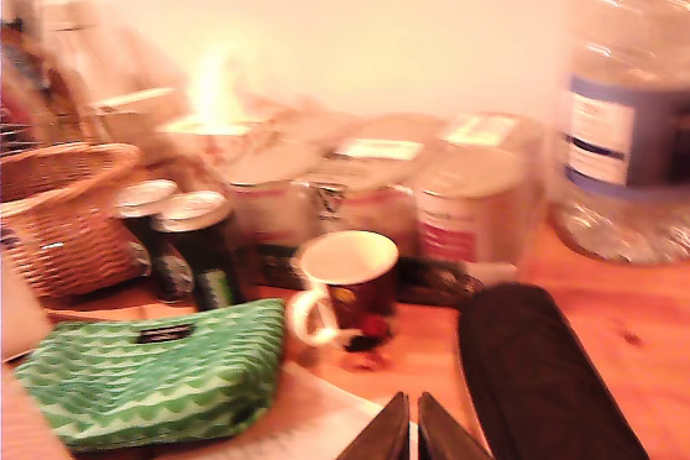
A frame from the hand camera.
Would someone who claims the green pouch lies right of the image centre be mistaken?
Answer: yes
Does the green pouch lie within pixel columns 0 to width / 2?
Answer: yes
If the black case at x=553, y=424 swapped spots with whatever lies at the centre of the frame, would the centre item head right or left?
Answer: right
Moving sideways at a steady speed, the black case at x=553, y=424 would exit the picture slowest by heading which way, left or right?
Answer: left
